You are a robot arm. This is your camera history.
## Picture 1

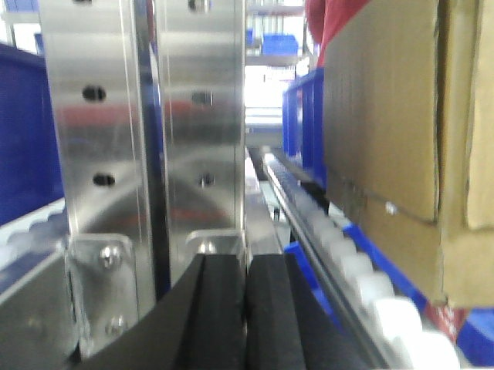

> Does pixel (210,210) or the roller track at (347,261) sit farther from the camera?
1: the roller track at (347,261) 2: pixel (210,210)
1: the roller track at (347,261)
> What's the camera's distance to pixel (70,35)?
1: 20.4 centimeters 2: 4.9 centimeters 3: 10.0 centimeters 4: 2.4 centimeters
1: 20.4 centimeters
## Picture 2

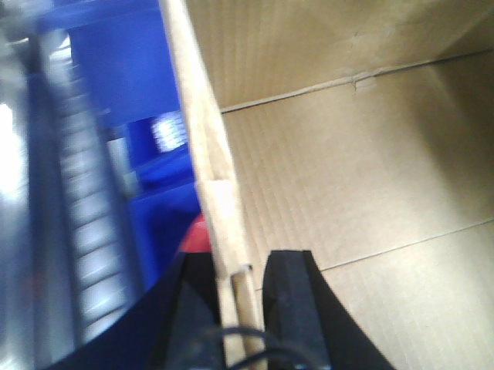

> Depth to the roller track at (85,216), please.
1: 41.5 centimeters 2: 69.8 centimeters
1: 41.5 centimeters
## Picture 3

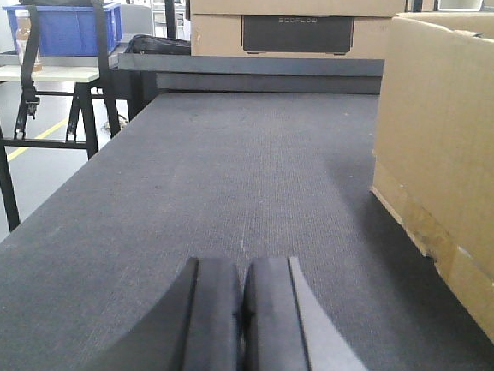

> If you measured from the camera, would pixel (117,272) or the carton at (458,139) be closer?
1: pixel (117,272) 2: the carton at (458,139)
2: the carton at (458,139)
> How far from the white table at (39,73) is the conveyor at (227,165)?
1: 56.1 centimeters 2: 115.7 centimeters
2: 115.7 centimeters
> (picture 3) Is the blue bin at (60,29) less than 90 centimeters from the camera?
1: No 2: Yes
1: No
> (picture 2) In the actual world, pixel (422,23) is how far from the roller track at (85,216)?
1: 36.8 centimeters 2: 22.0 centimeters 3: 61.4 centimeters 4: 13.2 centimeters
1: 36.8 centimeters
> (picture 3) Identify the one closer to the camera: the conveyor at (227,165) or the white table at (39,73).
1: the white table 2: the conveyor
2: the conveyor
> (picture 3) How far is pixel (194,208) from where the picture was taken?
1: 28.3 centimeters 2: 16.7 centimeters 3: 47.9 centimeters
3: 47.9 centimeters
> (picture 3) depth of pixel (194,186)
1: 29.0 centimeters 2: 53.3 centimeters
2: 53.3 centimeters
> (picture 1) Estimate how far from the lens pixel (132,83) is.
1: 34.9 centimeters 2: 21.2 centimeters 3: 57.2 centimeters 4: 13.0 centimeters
2: 21.2 centimeters
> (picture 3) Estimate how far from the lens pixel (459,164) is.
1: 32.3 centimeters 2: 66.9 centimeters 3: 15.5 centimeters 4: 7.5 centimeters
1: 32.3 centimeters
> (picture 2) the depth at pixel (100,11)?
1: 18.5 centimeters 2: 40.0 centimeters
2: 40.0 centimeters
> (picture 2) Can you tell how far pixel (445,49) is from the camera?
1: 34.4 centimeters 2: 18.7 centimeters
1: 34.4 centimeters
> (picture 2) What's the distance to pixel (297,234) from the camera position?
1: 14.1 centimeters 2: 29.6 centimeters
2: 29.6 centimeters
